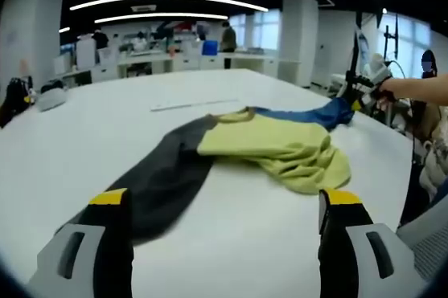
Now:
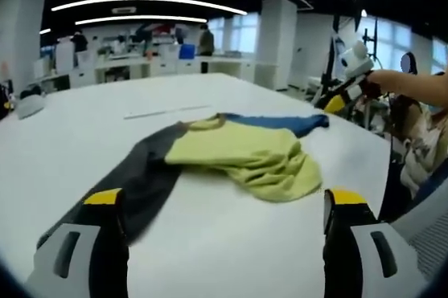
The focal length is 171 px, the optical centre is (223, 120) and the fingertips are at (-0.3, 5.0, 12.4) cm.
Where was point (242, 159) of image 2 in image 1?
[274, 151]
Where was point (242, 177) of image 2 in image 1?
[276, 168]
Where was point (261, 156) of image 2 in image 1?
[295, 148]
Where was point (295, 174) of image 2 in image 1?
[325, 168]
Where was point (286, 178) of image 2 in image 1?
[318, 171]
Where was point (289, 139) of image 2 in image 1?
[320, 132]
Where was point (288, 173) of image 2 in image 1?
[320, 166]
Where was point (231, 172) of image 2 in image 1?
[264, 163]
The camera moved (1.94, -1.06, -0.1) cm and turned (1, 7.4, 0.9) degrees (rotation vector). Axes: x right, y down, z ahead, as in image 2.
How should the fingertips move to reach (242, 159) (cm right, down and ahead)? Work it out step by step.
Match in image 1: (274, 151)
Lens distortion: too large to triangulate
Estimated depth ~ 26.0 cm
Right of the camera ~ 2.8 cm
Down from the camera ~ 6.1 cm
From the fingertips = (right, down, depth) - fingertips = (2.8, 6.1, 26.0) - (-0.3, 5.0, 12.4) = (3.1, 1.1, 13.6) cm
Between the fingers? no
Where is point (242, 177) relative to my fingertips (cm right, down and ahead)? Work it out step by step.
Match in image 1: (276, 168)
Lens distortion: too large to triangulate
Estimated depth ~ 24.8 cm
Right of the camera ~ 2.8 cm
Down from the camera ~ 8.5 cm
From the fingertips = (right, down, depth) - fingertips = (2.8, 8.5, 24.8) - (-0.3, 5.0, 12.4) = (3.1, 3.5, 12.4) cm
Between the fingers? no
